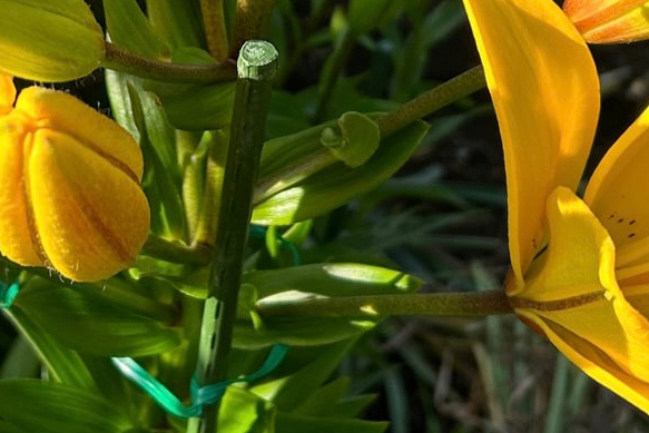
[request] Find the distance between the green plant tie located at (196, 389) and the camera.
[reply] It's 466 mm away.
